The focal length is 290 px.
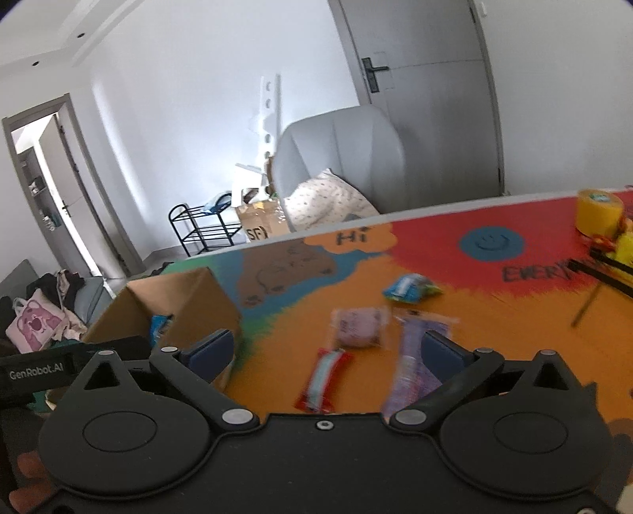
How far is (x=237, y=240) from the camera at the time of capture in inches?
87.61

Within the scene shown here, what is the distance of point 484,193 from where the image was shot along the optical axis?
5.856 ft

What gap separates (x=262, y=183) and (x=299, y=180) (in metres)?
0.83

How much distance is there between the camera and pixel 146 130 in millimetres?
1953

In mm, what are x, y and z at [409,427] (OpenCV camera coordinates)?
(18, 35, 53)

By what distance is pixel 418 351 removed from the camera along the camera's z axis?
22.6cm

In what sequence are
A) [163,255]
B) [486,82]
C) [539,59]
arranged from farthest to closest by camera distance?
[163,255], [486,82], [539,59]

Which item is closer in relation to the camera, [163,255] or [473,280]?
[473,280]

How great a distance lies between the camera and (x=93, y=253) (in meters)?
2.61

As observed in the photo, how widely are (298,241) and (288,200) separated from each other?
0.47 m

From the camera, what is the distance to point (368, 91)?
157.9cm

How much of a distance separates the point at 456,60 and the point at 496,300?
1752 millimetres

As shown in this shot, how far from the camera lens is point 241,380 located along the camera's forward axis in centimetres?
28.6

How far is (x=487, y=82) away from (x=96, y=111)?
3.20 m

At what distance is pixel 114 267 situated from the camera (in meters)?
2.61

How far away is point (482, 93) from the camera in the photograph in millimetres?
1417

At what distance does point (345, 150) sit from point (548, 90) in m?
0.92

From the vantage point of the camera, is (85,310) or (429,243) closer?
(429,243)

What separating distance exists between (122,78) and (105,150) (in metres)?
0.73

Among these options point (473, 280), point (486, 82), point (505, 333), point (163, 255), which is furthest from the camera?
point (163, 255)

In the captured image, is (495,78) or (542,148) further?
(495,78)

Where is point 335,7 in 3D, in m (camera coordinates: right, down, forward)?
(0.065, -1.524, 1.283)

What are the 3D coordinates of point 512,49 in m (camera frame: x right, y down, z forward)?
(0.913, -1.032, 0.933)
